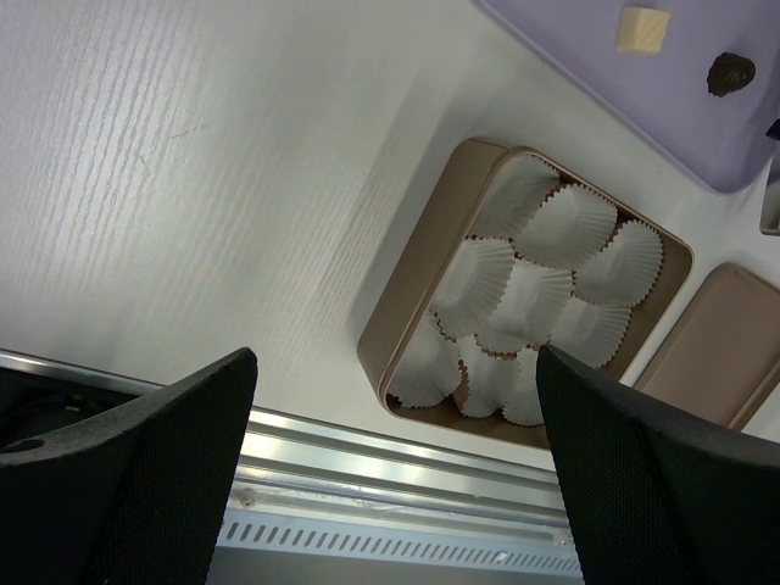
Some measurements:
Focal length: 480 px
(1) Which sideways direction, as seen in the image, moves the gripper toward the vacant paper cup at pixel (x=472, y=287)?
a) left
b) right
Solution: b)
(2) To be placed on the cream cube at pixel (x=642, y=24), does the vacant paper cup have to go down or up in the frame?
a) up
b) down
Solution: a)
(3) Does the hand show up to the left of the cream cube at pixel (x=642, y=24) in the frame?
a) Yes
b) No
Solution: a)
